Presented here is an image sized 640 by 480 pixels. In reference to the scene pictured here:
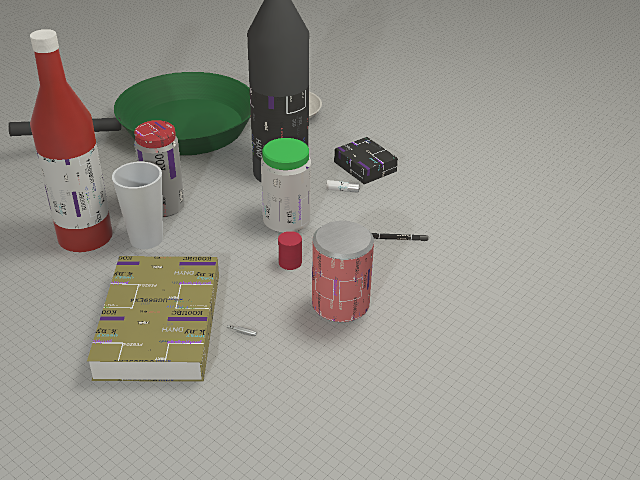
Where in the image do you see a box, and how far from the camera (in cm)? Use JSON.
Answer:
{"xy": [365, 160], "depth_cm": 124.4}

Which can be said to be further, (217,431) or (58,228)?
(58,228)

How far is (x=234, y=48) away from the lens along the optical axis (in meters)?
1.629

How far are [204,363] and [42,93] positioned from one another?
1.269 ft

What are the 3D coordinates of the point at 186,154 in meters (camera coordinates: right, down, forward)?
(-0.218, -0.140, 1.296)

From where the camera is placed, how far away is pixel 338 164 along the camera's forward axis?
1280 millimetres

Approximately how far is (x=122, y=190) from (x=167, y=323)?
0.205 metres

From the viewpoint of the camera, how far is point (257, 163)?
1225mm

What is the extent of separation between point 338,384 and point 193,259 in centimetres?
26.4

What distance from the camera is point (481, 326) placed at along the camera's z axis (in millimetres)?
992

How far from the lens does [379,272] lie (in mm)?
1072

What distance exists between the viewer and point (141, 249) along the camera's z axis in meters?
1.103

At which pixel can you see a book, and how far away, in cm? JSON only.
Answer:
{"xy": [156, 320], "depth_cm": 94.5}

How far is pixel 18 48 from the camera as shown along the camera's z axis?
1.614m

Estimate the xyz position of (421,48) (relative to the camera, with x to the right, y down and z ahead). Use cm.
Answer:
(21.0, -39.6, 164.2)

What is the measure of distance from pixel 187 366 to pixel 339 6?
1.156 meters

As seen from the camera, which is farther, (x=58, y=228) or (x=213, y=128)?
(x=213, y=128)

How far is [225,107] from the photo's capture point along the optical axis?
1.422 m

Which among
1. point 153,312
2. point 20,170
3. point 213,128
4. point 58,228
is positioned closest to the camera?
point 153,312
